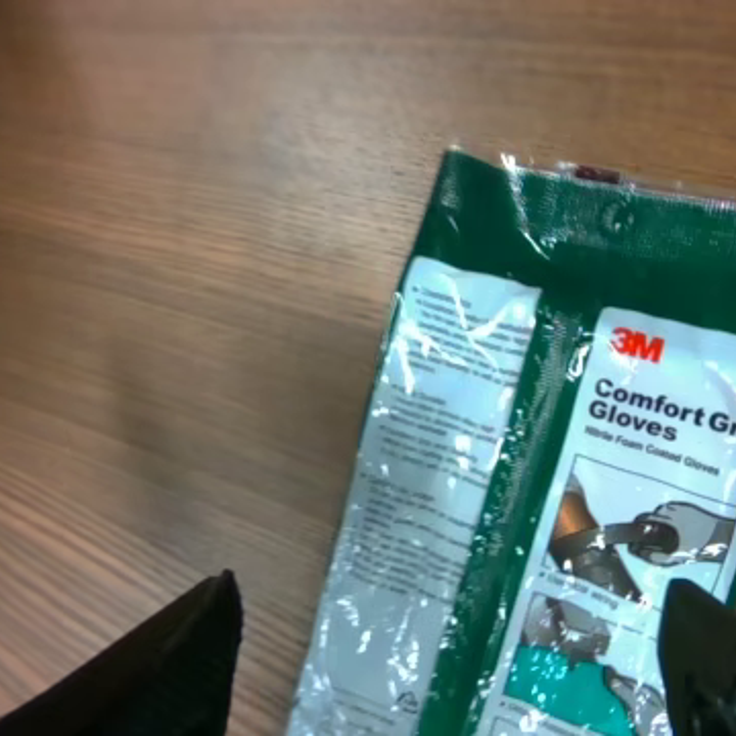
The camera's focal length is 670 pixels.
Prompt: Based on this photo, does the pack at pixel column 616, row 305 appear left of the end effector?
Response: no

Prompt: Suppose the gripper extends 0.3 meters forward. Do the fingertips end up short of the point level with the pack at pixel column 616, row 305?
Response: no

